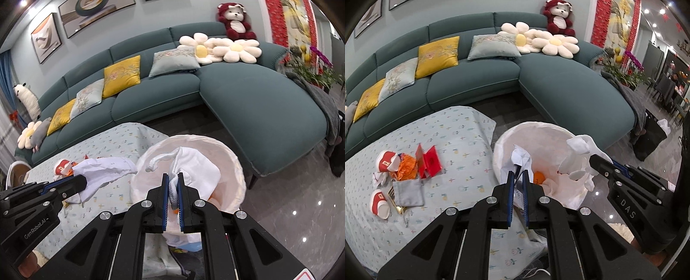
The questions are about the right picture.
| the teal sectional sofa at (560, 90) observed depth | 25.4 in. |
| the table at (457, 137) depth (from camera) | 14.7 in. |
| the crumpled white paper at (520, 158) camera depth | 5.6 in. |
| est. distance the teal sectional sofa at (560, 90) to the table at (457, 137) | 21.8 in. |
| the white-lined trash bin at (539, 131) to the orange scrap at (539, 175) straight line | 8.4 in. |
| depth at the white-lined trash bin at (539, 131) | 15.6 in. |
